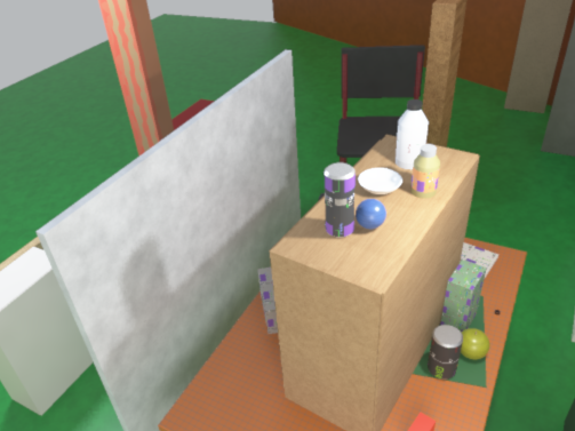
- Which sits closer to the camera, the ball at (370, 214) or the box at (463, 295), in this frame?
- the ball
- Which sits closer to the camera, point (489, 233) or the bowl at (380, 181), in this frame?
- the bowl at (380, 181)
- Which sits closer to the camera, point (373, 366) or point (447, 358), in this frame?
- point (373, 366)
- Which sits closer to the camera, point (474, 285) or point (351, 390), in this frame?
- point (351, 390)
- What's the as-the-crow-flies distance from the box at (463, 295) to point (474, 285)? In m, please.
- 0.04 metres
